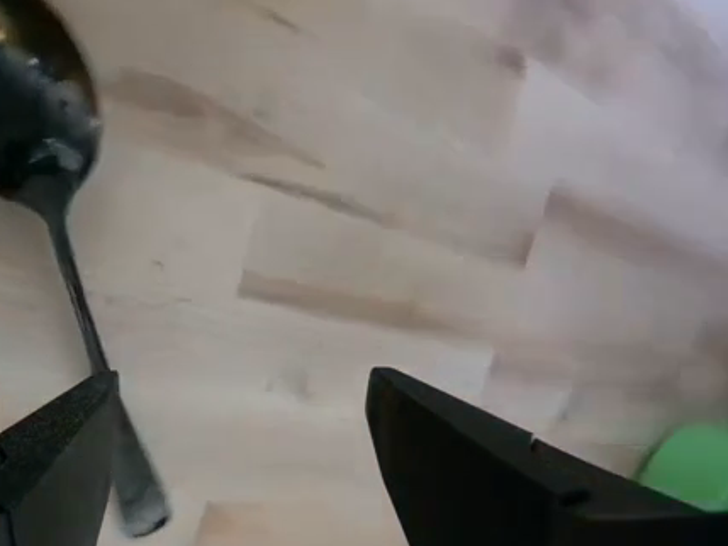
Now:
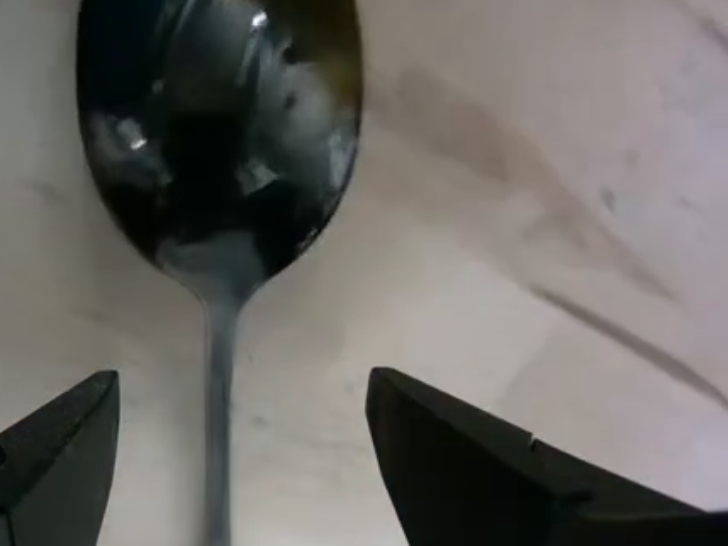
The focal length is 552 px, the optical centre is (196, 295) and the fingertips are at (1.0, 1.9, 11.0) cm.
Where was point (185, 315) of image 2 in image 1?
[37, 239]
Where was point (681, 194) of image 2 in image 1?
[298, 103]
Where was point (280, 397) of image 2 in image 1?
[117, 279]
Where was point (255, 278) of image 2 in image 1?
[66, 193]
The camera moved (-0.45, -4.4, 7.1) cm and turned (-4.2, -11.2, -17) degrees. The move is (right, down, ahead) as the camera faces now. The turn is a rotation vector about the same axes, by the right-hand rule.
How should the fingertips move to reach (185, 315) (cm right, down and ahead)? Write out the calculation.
Same point in image 1: (37, 239)
Lens distortion: small
With the camera's turn undone = (37, 239) rotated by (4.2, 11.2, 17) degrees = (175, 173)
Disparity in y = 173 − 315 = -142 px
Pixels from centre = 173 − 295 = -122 px
Depth = (focal length × move down − pixels from centre × move ahead) ÷ disparity = (552 × (-4.4) − (-122) × 7.1) ÷ (-142) = (-2428.8 − (-866.2)) ÷ (-142) = -1562.6 ÷ (-142) = 11.0 cm
Right of the camera = (x − centre x) × depth ÷ focal length = (185 − 196) × 11.0 ÷ 552 = -0.2 cm
Down from the camera = (y − centre y) × depth ÷ focal length = (315 − 295) × 11.0 ÷ 552 = 0.4 cm
Offset = (right, down, depth) − fingertips = (-0.2, 0.4, 11.0) − (1.0, 1.9, 11.0) = (-1.2, -1.5, 0.0) cm
Would closing now pinch that exact spot? maybe
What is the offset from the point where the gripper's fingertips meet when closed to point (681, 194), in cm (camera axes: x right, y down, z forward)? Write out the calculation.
Same point in image 1: (298, 103)
Lens distortion: small
With the camera's turn undone = (298, 103) rotated by (4.2, 11.2, 17) degrees = (483, 101)
Disparity in x = 483 − 681 = -198 px
Pixels from centre = 483 − 196 = 287 px
Depth = (focal length × move right − pixels from centre × move ahead) ÷ disparity = (552 × (-0.45) − 287 × 7.1) ÷ (-198) = (-248.4 − 2037.7) ÷ (-198) = -2286.1 ÷ (-198) = 11.5 cm
Right of the camera = (x − centre x) × depth ÷ focal length = (681 − 196) × 11.5 ÷ 552 = 10.1 cm
Down from the camera = (y − centre y) × depth ÷ focal length = (194 − 295) × 11.5 ÷ 552 = -2.1 cm
Offset = (right, down, depth) − fingertips = (10.1, -2.1, 11.5) − (1.0, 1.9, 11.0) = (9.1, -4.0, 0.5) cm
Would closing now pinch that exact spot? no
